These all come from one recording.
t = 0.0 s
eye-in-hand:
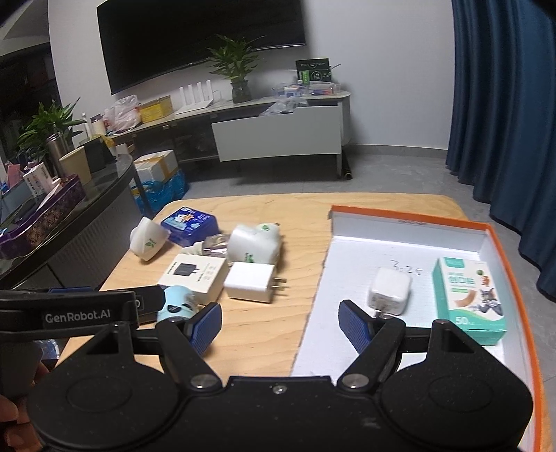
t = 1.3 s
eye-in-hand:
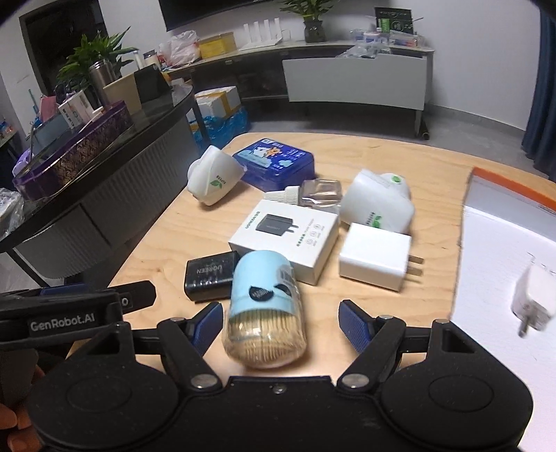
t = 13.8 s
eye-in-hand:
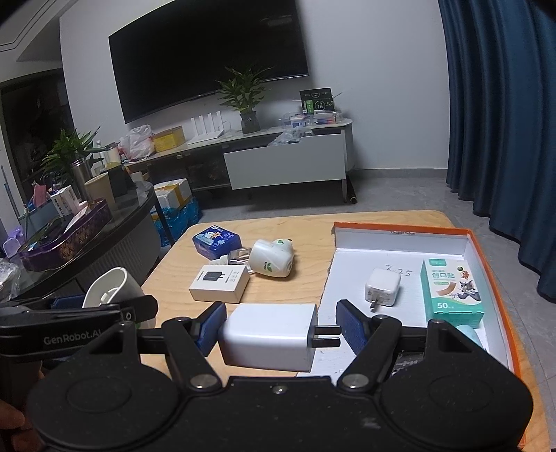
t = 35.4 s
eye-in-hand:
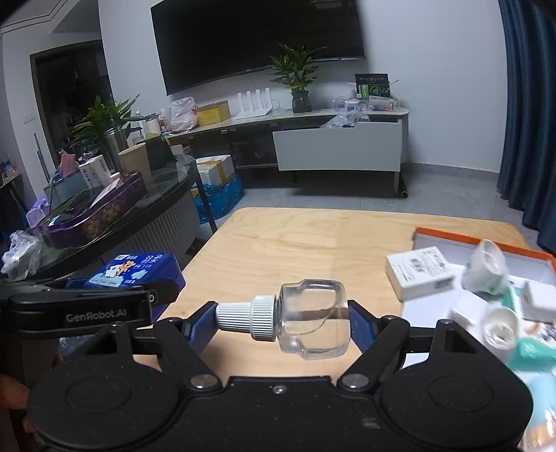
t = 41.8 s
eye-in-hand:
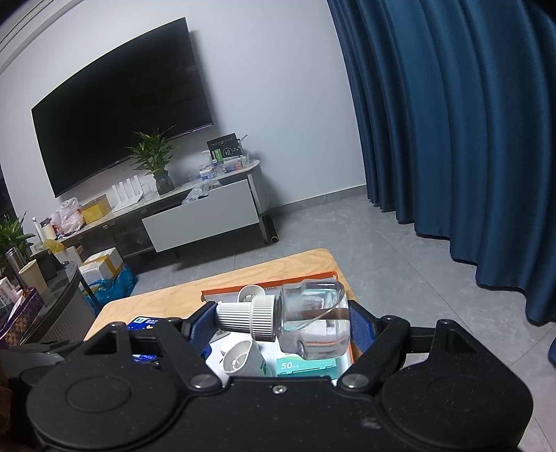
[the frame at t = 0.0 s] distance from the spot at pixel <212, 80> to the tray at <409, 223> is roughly 1.52 meters
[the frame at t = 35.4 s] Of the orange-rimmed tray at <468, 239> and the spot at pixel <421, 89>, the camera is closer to the orange-rimmed tray at <468, 239>.
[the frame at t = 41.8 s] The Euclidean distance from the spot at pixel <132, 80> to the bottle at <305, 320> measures 1.77 meters.
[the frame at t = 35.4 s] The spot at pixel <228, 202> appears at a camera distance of 1.37 meters.
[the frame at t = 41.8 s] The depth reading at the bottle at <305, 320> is 0.11 meters.
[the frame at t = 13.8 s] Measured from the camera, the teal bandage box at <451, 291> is 0.26 meters away.
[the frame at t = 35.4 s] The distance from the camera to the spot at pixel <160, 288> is 0.17 meters.
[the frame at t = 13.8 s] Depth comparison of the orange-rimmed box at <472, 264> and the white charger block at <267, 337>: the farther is the orange-rimmed box.
